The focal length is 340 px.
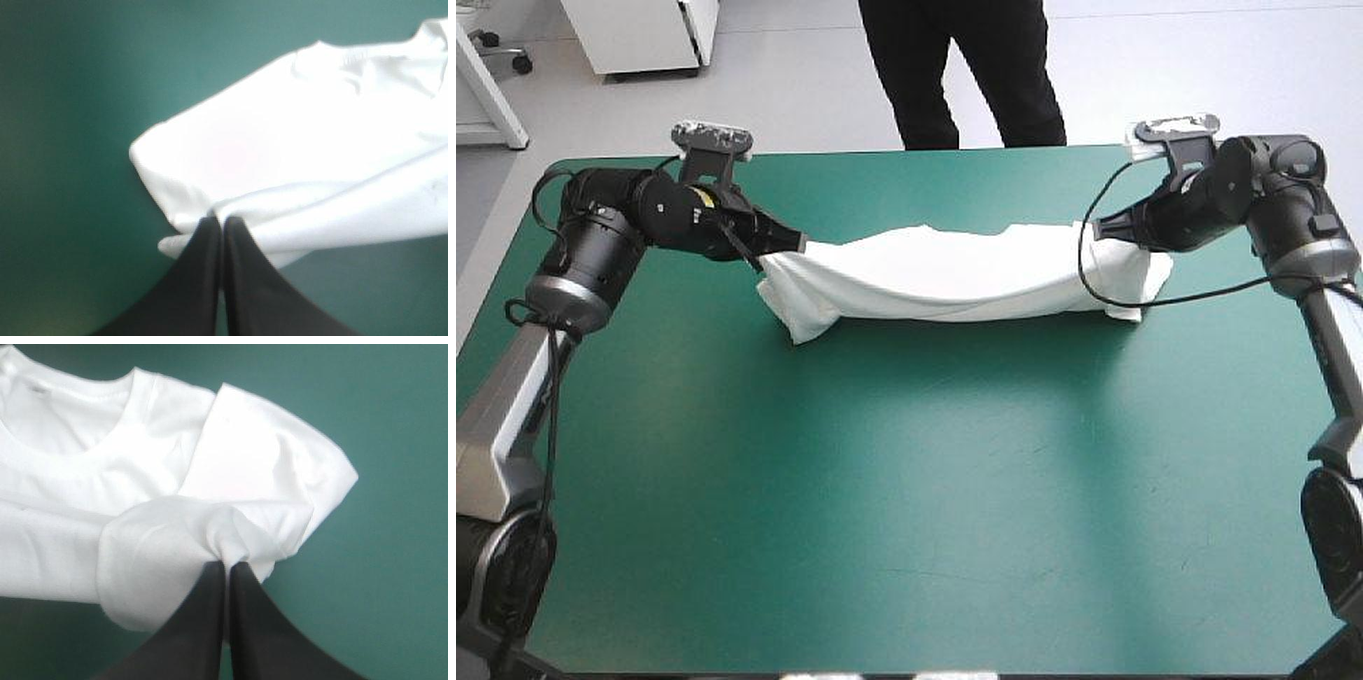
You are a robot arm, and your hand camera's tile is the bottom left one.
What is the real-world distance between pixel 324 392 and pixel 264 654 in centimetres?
30.0

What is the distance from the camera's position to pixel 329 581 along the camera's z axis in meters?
0.29

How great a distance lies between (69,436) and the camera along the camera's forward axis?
0.31 meters

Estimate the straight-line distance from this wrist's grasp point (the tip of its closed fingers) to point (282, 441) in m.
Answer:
0.20

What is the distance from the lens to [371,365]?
1.079ft

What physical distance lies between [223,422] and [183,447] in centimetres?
4.2

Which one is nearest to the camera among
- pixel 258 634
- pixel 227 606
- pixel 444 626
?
pixel 258 634

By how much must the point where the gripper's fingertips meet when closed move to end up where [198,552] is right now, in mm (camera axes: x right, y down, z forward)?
(-11, -11, 8)

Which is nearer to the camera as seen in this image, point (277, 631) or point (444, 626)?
point (277, 631)

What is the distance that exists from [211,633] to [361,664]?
25.3cm

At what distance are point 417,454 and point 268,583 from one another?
6.87 inches

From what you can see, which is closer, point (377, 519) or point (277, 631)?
point (277, 631)

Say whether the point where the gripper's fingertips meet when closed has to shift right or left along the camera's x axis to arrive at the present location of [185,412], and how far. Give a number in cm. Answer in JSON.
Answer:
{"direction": "left", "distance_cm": 3.5}

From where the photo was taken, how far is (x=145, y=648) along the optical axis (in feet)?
0.23

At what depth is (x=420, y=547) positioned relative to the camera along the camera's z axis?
294mm

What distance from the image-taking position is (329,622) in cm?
28.5

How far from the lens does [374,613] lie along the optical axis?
285 mm

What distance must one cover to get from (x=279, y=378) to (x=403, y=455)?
0.431 feet

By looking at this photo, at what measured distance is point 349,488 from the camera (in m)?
0.30

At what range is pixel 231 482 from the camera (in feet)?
0.94

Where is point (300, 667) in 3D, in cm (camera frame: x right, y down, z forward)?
(1.4, 3.1, 6.3)

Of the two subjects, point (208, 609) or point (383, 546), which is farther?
point (383, 546)

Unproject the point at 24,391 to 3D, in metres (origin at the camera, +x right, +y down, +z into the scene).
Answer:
(-0.181, -0.096, 0.319)

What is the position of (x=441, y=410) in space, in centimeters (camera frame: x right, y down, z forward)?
(19.8, -7.8, 31.7)

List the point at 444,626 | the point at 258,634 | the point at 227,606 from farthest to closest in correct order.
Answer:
1. the point at 444,626
2. the point at 227,606
3. the point at 258,634

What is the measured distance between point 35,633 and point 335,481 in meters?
0.28

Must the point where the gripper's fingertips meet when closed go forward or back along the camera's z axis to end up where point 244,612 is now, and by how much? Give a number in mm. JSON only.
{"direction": "back", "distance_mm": 37}
